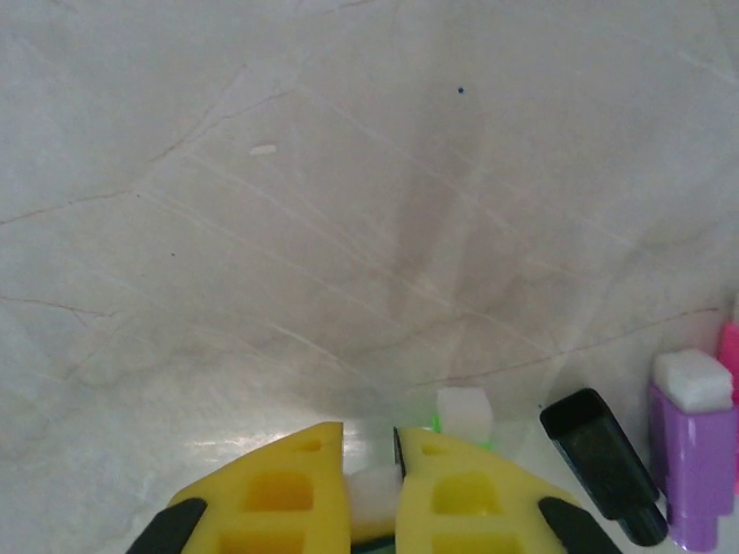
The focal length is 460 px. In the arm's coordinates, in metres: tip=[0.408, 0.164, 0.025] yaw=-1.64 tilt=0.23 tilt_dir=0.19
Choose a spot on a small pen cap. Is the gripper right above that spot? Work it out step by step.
Small pen cap: pixel (372, 494)
Spot straight below the gripper: (371, 449)
Gap right in the picture ≈ 0.002 m
Gap up in the picture ≈ 0.006 m (measured in the arm's xy plane; from this camera angle, the point appears below the landing spot)
Picture right, in the arm's axes = (cos(yaw), sin(yaw)) = (cos(-1.64), sin(-1.64)) = (-0.069, -0.998)
Picture up, in the arm's axes = (-sin(yaw), cos(yaw)) = (0.998, -0.069)
Move = gap right * picture right + gap up * picture up = 0.002 * (-0.069, -0.998) + 0.006 * (0.998, -0.069) = (0.006, -0.002) m
New position = tip + move = (0.408, 0.164) + (0.006, -0.002) = (0.414, 0.162) m
Distance to move = sqrt(0.006^2 + (-0.002)^2) = 0.006 m
Lined up (within 0.02 m)? 0.006 < 0.02, so yes
